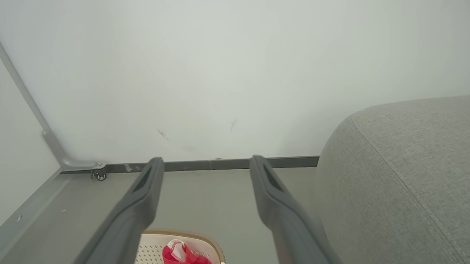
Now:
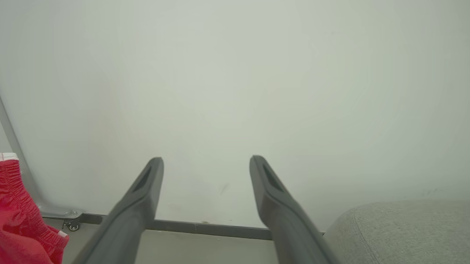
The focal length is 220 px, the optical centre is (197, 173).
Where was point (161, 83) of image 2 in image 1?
[164, 20]
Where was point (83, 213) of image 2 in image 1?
[107, 164]
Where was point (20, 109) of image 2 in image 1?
[33, 70]
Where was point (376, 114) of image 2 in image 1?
[377, 26]
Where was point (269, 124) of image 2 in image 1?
[273, 50]
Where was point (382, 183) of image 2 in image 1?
[385, 98]
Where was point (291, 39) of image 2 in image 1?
out of view
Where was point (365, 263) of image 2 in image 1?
[359, 149]
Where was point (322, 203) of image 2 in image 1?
[328, 126]
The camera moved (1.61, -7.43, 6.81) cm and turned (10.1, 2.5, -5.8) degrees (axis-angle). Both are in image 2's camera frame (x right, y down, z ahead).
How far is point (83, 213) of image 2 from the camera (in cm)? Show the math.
Match in image 1: (107, 164)
Lens distortion: small
Without the rotation = (107, 164) rotated by (-10.1, -2.5, 5.8) degrees = (95, 193)
Shift in y = 193 - 213 = -20 px
Pixels from centre = 193 - 173 = 20 px
Depth = (focal length * move down - pixels from centre * move ahead) / shift = (220 * (-7.43) - 20 * 6.81) / (-20) = (-1634.6 - 136.2) / (-20) = -1770.8 / (-20) = 88.5 cm
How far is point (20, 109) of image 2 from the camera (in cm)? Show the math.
Match in image 1: (33, 70)
Lens distortion: small
Without the rotation = (33, 70) rotated by (-10.1, -2.5, 5.8) degrees = (39, 96)
Shift in x = 39 - 20 = 19 px
Pixels from centre = 39 - 197 = -158 px
Depth = (focal length * move right - pixels from centre * move ahead) / shift = (220 * 1.61 - (-158) * 6.81) / 19 = (354.2 - (-1075.98)) / 19 = 1430.18 / 19 = 75.3 cm
